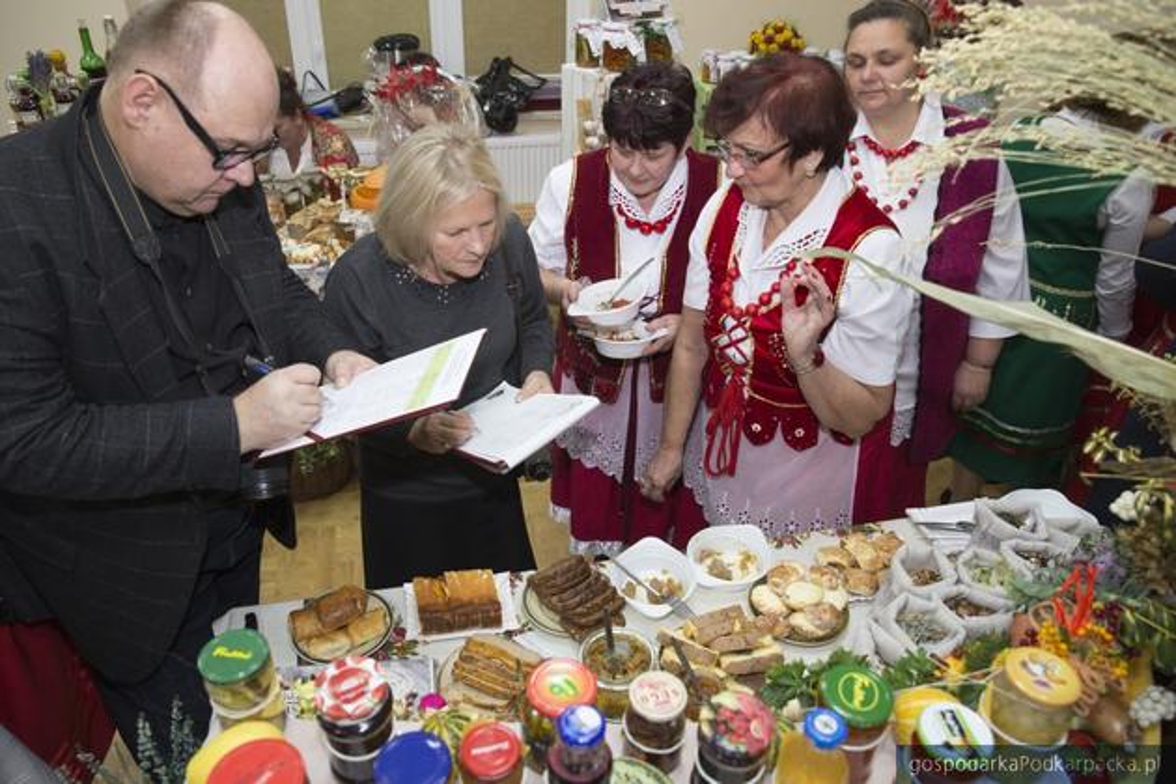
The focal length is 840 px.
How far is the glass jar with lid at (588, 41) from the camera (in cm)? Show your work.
Edges: (588, 21), (588, 67)
Physical size ≈ 23.8 cm
Apparent size = 67 − 21 = 46 px
Distance = focal length × physical size ÷ apparent size = 840 × 23.8 ÷ 46 = 434.6 cm
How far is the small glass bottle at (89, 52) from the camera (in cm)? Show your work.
Edges: (78, 27), (103, 77)
Physical size ≈ 26.1 cm
Apparent size = √((103 − 78)² + (77 − 27)²) = 56 px
Distance = focal length × physical size ÷ apparent size = 840 × 26.1 ÷ 56 = 391.5 cm
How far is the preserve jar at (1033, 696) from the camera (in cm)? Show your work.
Edges: (986, 696), (1082, 696)
Physical size ≈ 11.7 cm
Apparent size = 1082 − 986 = 96 px
Distance = focal length × physical size ÷ apparent size = 840 × 11.7 ÷ 96 = 102.4 cm
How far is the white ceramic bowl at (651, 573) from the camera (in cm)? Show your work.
Edges: (609, 576), (694, 576)
Physical size ≈ 16.8 cm
Apparent size = 694 − 609 = 85 px
Distance = focal length × physical size ÷ apparent size = 840 × 16.8 ÷ 85 = 166.0 cm
